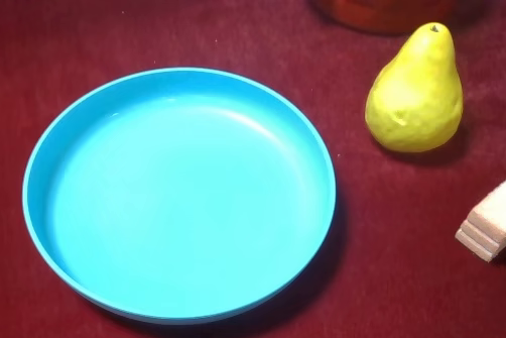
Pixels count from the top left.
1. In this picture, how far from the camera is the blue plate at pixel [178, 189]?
44.6 cm
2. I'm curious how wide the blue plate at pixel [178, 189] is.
20.7 cm
